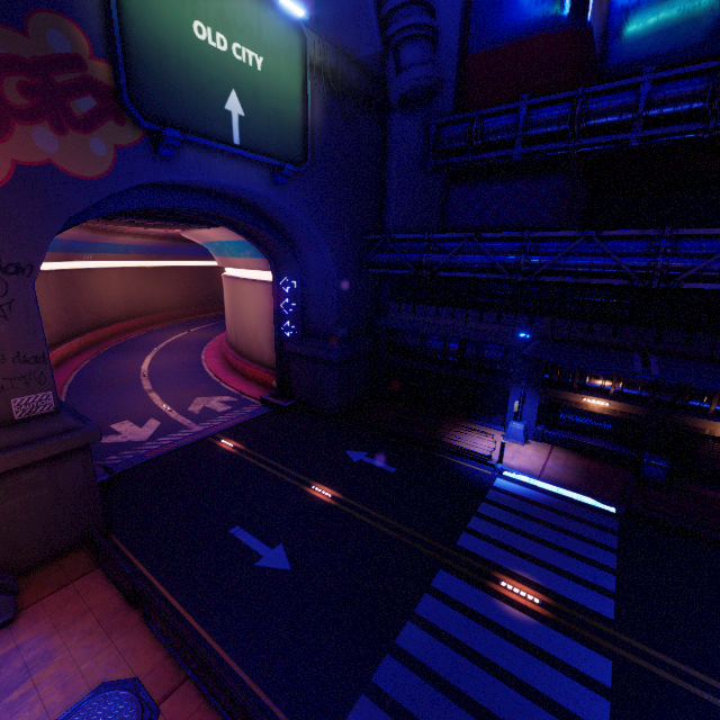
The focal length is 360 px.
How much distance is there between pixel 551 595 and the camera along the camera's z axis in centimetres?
1062

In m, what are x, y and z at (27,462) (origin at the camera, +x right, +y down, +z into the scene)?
(-9.26, 2.87, 10.02)

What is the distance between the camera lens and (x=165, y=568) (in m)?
11.2

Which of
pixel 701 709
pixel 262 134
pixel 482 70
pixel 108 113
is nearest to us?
pixel 701 709

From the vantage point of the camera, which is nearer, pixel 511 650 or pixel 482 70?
pixel 511 650

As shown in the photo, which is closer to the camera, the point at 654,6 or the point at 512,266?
the point at 512,266

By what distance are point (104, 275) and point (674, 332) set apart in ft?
164

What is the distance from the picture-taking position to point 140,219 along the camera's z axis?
1691cm

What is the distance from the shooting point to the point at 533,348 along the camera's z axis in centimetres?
1570

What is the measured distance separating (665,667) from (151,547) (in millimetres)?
14820

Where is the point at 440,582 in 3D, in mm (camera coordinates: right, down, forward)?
(2453, 6775, 10977)

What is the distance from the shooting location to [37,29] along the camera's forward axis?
30.2 feet

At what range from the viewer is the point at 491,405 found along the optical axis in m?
21.0

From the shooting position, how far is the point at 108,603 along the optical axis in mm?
9828

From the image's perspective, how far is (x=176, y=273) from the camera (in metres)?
53.4

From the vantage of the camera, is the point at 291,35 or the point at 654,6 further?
the point at 654,6

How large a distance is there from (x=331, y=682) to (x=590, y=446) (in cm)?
1592

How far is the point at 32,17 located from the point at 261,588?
1636 cm

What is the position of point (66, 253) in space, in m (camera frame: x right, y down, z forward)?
(-27.14, -9.85, 33.34)

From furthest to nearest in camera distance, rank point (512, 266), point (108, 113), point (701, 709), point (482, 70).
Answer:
point (482, 70) > point (512, 266) > point (108, 113) > point (701, 709)

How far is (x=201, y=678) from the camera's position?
782 cm

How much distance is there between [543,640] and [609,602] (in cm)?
271

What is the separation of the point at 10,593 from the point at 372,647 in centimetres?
932
